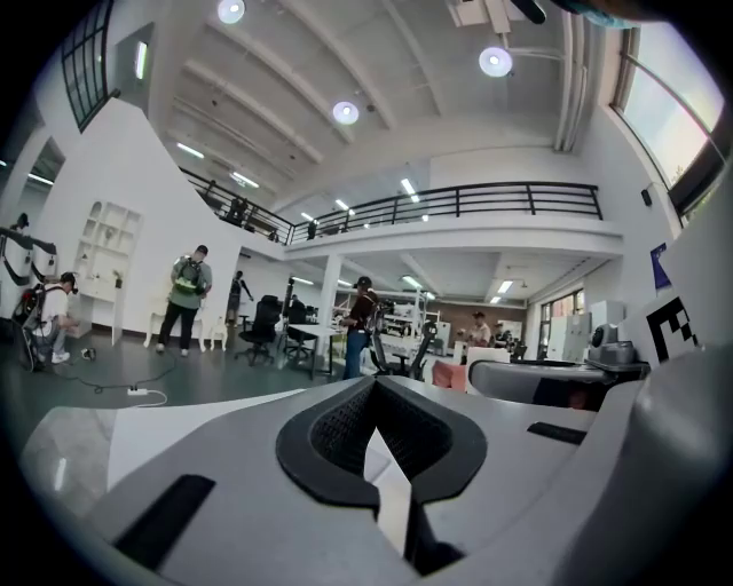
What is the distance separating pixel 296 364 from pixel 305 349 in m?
0.551

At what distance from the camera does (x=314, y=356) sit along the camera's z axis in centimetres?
280.4

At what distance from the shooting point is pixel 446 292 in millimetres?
6271

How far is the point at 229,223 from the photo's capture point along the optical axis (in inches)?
135.01

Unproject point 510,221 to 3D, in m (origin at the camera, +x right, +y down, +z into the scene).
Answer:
(1.990, -1.029, 1.997)

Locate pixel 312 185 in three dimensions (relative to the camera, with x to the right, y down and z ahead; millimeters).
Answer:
(-1908, -3449, 4905)

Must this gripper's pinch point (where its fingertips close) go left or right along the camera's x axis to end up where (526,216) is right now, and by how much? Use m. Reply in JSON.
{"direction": "right", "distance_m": 2.213}

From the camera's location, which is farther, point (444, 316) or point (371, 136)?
point (444, 316)

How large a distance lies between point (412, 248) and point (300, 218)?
6.819 metres

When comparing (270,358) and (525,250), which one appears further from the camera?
(270,358)

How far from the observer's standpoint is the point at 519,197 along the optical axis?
84.21 inches

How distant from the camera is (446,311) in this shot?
262.01 inches

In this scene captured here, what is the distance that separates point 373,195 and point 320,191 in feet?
6.518

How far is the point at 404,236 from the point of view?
2859mm

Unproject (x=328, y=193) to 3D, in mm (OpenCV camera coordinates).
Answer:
(-1627, -3729, 5904)

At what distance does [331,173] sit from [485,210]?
4325 mm

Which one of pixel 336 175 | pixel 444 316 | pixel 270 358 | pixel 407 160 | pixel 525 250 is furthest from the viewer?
pixel 444 316

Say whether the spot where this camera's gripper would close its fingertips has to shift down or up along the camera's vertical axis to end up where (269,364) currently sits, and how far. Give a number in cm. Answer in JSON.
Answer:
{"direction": "down", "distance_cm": 106.7}

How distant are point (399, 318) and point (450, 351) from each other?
4789mm

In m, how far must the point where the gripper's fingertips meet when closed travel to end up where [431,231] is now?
2.859

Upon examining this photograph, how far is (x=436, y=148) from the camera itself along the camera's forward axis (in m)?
3.002

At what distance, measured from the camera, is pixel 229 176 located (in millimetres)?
4629

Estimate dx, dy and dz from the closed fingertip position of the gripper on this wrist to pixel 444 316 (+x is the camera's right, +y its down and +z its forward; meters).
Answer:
(2.957, 0.900, 6.554)

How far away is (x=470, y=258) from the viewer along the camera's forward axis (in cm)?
322.6

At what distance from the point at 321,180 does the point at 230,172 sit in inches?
139.58

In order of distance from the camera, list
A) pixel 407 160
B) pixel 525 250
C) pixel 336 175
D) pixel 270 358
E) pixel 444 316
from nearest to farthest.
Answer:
1. pixel 525 250
2. pixel 270 358
3. pixel 407 160
4. pixel 336 175
5. pixel 444 316

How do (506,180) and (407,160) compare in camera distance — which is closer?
(506,180)
